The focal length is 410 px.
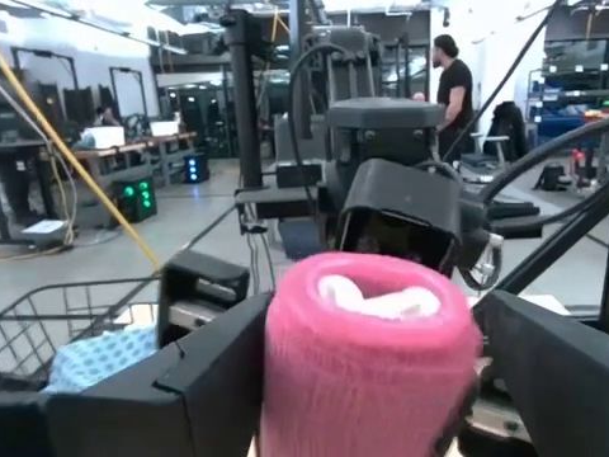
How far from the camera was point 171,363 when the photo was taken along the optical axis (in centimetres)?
6.8

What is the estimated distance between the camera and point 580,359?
2.59 inches

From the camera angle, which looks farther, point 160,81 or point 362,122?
point 160,81

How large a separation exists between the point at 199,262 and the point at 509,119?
15.258ft

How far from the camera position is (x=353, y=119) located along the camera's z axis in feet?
0.724

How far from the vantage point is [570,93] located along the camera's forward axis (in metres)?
4.929

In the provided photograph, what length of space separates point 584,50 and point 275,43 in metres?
5.549

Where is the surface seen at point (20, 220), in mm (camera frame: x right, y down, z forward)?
(-2582, -74, 4002)

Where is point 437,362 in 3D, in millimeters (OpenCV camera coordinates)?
(24, 24, 72)

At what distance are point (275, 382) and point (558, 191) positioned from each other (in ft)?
17.830

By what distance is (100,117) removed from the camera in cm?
501.0

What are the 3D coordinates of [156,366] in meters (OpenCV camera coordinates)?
(-0.023, 0.022, 0.068)

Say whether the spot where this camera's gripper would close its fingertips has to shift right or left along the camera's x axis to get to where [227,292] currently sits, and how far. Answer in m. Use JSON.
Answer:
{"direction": "left", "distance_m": 0.054}

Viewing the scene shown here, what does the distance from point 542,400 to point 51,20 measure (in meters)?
5.837

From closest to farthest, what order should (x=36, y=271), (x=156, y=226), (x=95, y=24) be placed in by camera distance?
1. (x=36, y=271)
2. (x=156, y=226)
3. (x=95, y=24)

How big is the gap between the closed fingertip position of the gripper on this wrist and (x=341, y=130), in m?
0.142

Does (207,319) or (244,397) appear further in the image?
(207,319)

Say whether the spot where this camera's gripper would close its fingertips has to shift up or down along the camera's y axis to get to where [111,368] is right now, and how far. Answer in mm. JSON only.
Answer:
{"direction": "down", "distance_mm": 129}

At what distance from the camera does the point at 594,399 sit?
0.063 metres

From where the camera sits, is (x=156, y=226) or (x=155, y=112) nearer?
(x=156, y=226)

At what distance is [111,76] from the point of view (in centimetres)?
521.4

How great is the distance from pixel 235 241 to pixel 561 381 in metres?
3.544

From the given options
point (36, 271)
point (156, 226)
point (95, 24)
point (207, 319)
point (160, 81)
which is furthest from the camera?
point (160, 81)

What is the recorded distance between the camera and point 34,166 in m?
3.834

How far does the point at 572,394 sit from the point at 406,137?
0.561 feet

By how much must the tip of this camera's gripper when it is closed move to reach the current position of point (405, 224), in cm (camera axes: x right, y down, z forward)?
(2.0, -2.2, 5.6)

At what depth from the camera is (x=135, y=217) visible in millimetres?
4500
